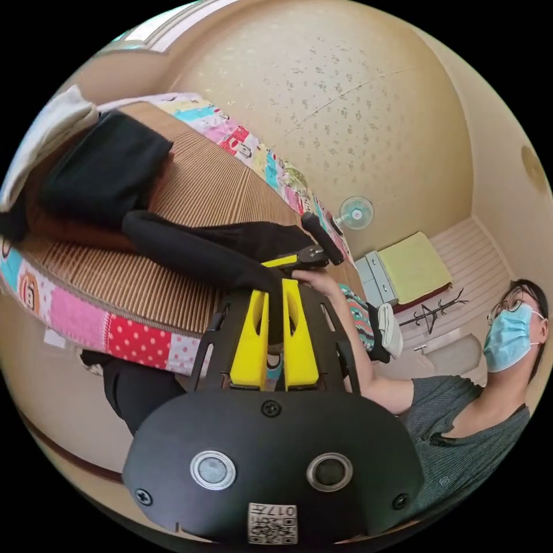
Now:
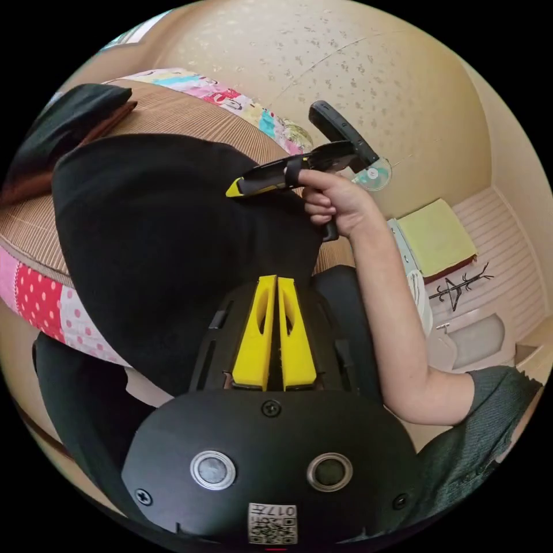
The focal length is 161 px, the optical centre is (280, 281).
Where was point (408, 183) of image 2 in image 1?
[389, 220]
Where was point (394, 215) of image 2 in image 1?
[375, 248]
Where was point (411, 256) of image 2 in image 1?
[389, 285]
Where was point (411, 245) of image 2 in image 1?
[389, 276]
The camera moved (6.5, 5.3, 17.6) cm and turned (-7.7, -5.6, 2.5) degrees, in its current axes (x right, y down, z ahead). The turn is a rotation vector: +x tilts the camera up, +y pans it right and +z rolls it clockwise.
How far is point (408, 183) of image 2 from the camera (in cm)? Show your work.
Match in image 1: (389, 220)
Lens distortion: too large to triangulate
Estimated depth ≈ 140.1 cm
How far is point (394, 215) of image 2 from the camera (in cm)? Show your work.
Match in image 1: (375, 248)
Lens distortion: too large to triangulate
Estimated depth ≈ 190.4 cm
